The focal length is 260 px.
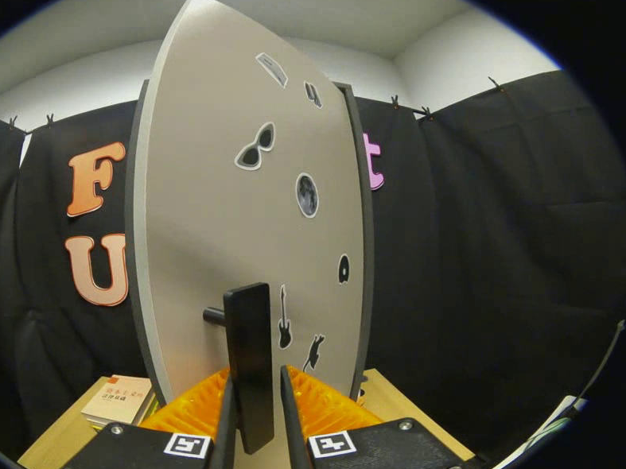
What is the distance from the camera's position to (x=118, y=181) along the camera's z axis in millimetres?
646

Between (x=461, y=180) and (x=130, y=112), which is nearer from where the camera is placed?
(x=130, y=112)

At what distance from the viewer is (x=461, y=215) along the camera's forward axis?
2.865 feet

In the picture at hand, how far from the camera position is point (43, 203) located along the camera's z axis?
21.88 inches

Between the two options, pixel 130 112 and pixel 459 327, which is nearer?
pixel 130 112

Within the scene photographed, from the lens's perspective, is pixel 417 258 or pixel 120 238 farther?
pixel 417 258

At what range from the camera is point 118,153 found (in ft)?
2.13

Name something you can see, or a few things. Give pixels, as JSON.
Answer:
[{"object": "shoe cabinet door", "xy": [219, 202]}, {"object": "wooden desk", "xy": [61, 439]}]

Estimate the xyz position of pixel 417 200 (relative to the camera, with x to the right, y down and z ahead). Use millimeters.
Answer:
(419, -158, 970)

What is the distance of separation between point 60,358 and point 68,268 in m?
0.45

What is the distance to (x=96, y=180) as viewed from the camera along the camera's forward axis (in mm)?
626

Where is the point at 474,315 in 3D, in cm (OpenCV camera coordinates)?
(62.5, 31.5, 79.7)

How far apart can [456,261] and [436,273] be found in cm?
11.4

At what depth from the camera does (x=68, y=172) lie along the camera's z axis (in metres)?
0.59

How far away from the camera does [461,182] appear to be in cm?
85.9

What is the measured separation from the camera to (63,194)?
58.7cm

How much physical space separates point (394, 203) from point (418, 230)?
157 millimetres

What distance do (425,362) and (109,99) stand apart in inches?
72.85
